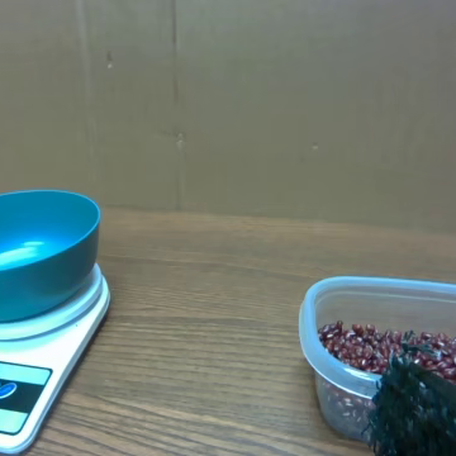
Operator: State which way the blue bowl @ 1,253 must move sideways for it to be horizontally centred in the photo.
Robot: right
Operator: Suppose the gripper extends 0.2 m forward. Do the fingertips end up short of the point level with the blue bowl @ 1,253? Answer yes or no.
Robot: yes
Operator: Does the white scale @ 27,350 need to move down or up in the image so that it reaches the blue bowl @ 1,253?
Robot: up
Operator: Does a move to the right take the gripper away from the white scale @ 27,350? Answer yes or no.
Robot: yes
